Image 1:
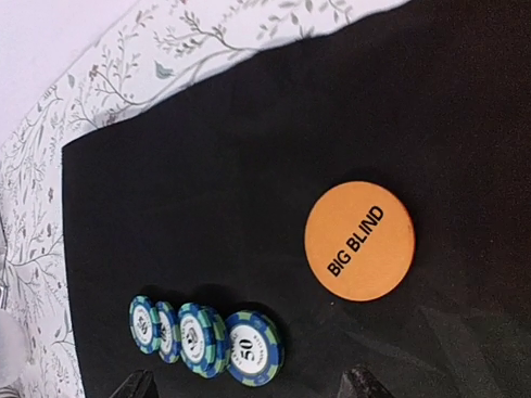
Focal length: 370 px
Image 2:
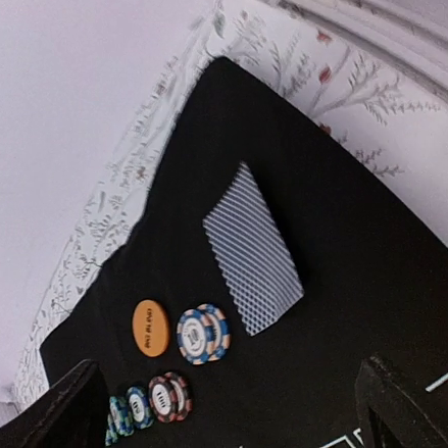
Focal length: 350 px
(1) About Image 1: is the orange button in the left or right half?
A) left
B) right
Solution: B) right
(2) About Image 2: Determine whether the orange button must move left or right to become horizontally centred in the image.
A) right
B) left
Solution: A) right
